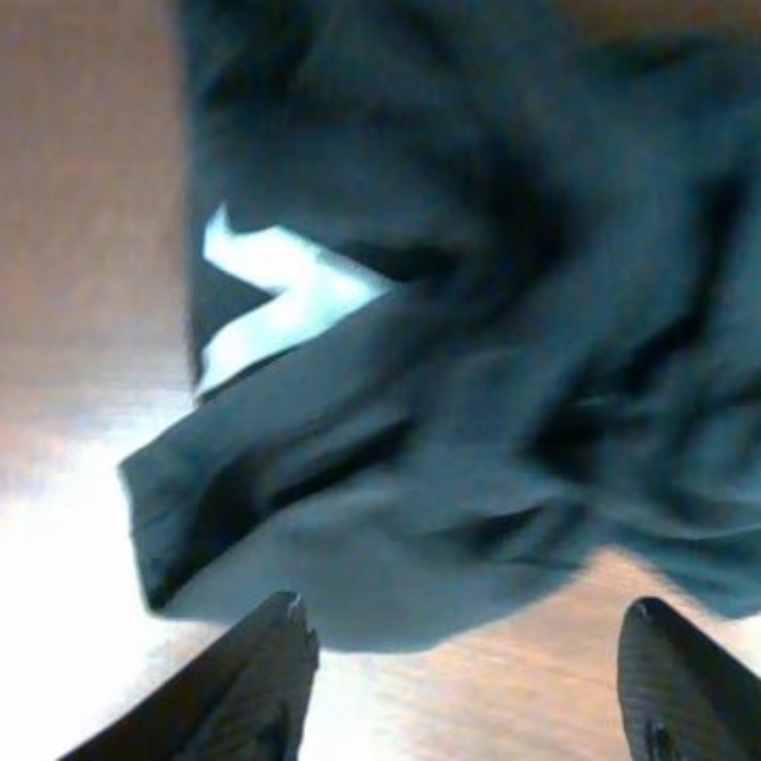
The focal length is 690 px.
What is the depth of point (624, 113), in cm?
18.8
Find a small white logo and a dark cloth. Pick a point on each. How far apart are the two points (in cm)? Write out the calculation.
Small white logo: pixel (322, 284), depth ≈ 19.9 cm
Dark cloth: pixel (660, 212), depth ≈ 18.9 cm
Gap across the image ≈ 9.7 cm
Depth gap = 19.9 - 18.9 = 1.0 cm
Distance = √(gap across the image² + depth gap²) = √(9.7² + 1.0²) = 9.8 cm
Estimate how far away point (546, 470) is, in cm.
20.8
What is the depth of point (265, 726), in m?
0.08
